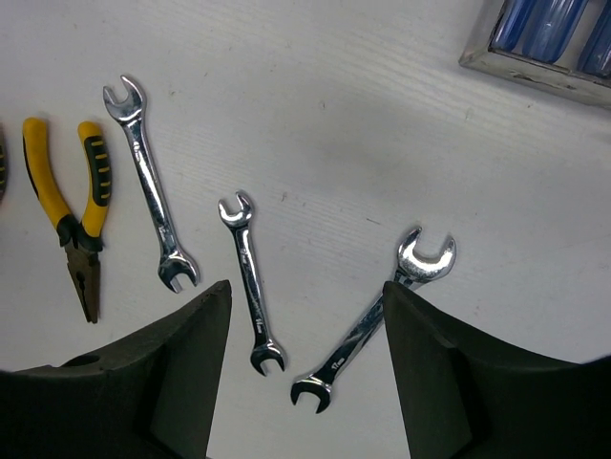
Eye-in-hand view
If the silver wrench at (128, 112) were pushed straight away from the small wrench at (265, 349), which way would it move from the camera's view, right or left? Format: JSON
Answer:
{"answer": "left"}
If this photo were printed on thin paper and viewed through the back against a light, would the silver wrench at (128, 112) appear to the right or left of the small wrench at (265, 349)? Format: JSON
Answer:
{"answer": "right"}
